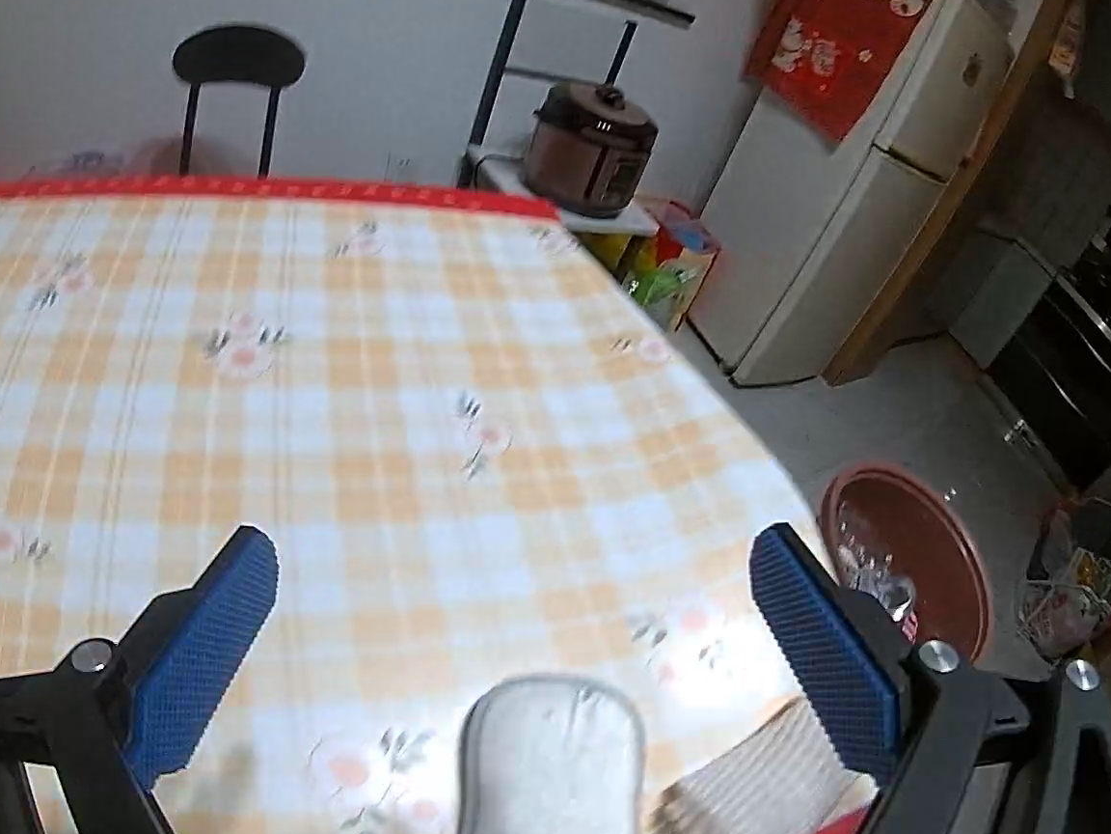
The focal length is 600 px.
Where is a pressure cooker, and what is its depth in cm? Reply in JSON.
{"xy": [592, 143], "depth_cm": 120.9}
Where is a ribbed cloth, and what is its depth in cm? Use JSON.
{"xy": [747, 810], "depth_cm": 20.5}
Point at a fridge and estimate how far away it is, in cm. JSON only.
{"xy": [812, 217], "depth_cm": 146.0}
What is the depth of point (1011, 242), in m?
2.245
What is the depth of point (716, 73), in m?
1.628
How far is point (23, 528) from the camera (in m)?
0.242
